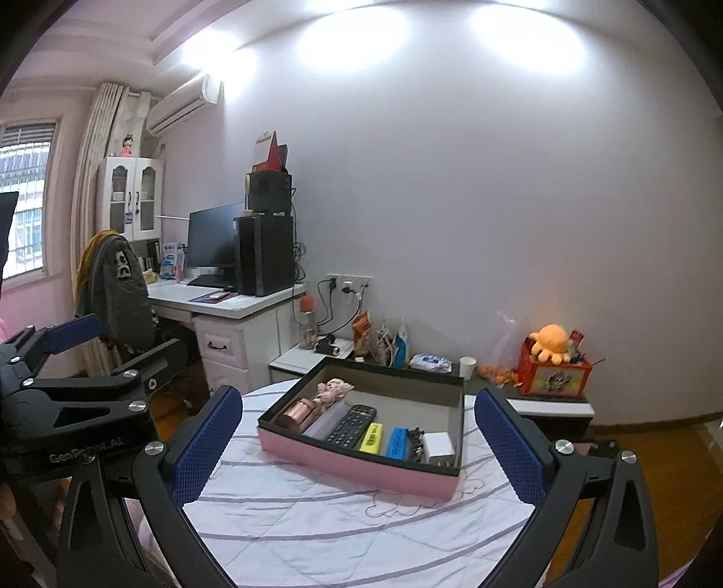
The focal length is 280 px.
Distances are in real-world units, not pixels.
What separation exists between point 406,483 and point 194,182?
217.6 cm

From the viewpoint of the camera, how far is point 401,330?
128.5cm

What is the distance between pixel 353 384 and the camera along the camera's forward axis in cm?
54.4

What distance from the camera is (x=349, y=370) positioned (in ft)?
1.802

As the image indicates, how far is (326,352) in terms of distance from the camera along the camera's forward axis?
4.303 feet

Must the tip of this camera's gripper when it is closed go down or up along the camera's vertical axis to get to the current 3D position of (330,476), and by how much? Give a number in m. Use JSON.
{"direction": "down", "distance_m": 0.189}

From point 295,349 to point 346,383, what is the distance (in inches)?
36.55

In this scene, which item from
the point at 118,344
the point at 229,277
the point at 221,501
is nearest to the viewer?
the point at 221,501

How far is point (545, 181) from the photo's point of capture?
38.00 inches

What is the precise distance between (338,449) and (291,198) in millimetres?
1288

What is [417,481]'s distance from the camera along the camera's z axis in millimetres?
290

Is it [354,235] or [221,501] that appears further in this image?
[354,235]

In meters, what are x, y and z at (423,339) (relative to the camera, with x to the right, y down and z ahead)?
(0.327, 0.145, 1.342)

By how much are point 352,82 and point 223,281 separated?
1327 millimetres

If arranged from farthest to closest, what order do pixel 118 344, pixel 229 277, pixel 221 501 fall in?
pixel 229 277
pixel 118 344
pixel 221 501

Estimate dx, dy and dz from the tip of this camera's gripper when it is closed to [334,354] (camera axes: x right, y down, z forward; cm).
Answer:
(-10.6, 17.1, 116.4)

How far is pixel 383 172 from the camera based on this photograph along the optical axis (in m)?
1.222

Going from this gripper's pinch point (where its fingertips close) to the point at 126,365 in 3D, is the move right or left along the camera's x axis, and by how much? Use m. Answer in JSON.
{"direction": "left", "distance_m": 0.107}

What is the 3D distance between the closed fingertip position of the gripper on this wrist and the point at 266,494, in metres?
0.278

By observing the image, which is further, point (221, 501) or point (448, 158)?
point (448, 158)

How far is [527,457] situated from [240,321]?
110.9 cm

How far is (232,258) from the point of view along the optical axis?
144.1cm

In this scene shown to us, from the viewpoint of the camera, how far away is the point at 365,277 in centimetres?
138.1

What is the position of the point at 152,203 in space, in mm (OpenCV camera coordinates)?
(-1695, -882, 1738)

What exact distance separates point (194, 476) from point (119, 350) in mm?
1545

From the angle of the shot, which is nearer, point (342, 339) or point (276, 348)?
point (276, 348)

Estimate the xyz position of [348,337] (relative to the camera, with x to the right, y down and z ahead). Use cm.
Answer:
(-4.2, 14.4, 146.9)
